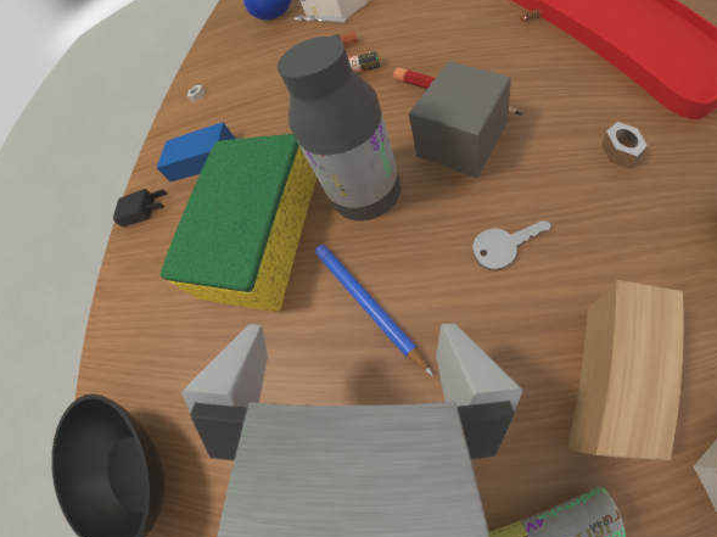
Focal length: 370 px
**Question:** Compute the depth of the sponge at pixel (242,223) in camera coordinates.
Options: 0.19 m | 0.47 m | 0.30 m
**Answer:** 0.19 m

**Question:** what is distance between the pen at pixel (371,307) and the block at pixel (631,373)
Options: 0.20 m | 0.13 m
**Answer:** 0.13 m

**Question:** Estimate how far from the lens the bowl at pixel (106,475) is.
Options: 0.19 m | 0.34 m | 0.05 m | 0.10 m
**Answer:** 0.19 m

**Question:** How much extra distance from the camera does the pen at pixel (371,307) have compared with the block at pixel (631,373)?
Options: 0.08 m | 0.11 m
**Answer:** 0.08 m

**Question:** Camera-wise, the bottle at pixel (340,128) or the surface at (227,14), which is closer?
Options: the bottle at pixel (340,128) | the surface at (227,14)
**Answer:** the bottle at pixel (340,128)

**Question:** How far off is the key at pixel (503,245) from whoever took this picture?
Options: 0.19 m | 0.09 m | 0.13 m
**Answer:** 0.19 m

